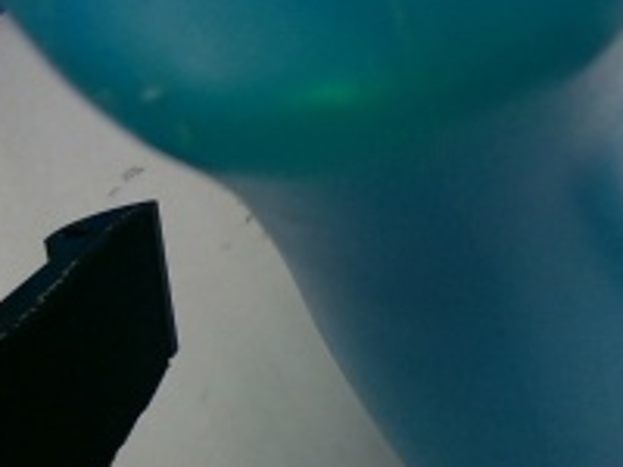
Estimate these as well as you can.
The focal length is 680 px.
Question: Is the spot at (73, 409) or the spot at (200, 222) the nearer one?
Answer: The spot at (73, 409)

Question: Is it the spot at (7, 163) or the spot at (185, 344) that's farther from the camera?
Answer: The spot at (7, 163)

Question: camera to the spot at (132, 216) distance pls
Measure in m.
Answer: Approximately 0.094 m

Question: I need to know which of the spot at (328, 406) and the spot at (42, 359) is farther from the camera.
Answer: The spot at (328, 406)

Question: Find the distance between the spot at (200, 222) and the spot at (185, 344). Measure in m.
Answer: Approximately 0.047 m

Question: how far apart the spot at (132, 216) and the spot at (328, 406)
Measure in m.
Answer: Approximately 0.106 m

